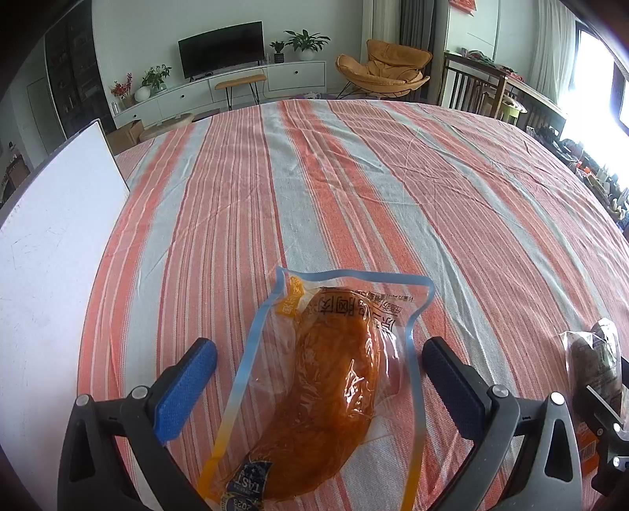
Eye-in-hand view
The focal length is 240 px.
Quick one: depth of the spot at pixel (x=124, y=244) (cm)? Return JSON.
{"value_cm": 15.6}
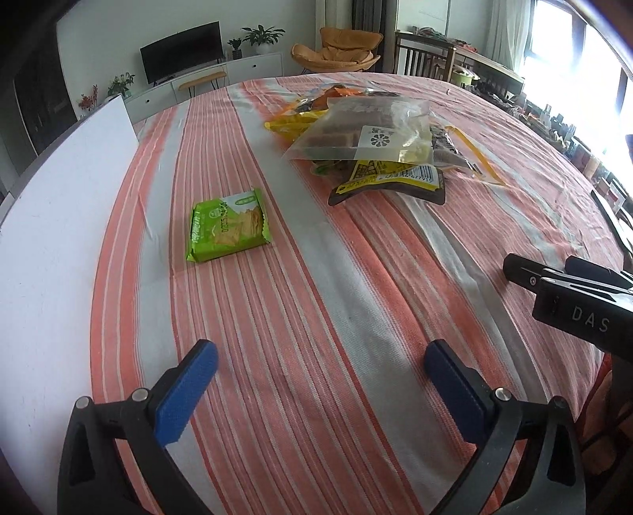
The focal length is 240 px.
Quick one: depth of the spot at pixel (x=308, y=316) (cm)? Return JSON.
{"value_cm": 12.1}
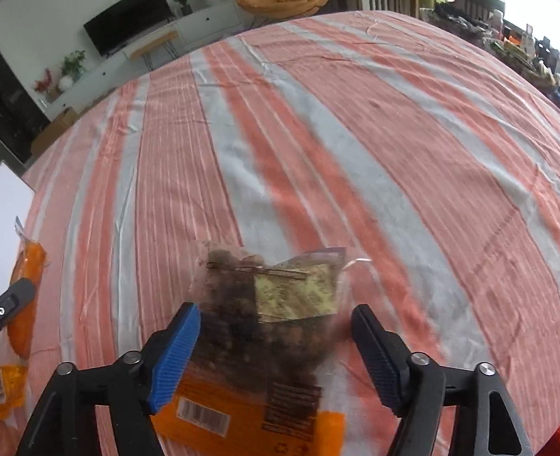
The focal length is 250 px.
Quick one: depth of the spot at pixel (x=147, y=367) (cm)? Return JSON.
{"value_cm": 6.3}
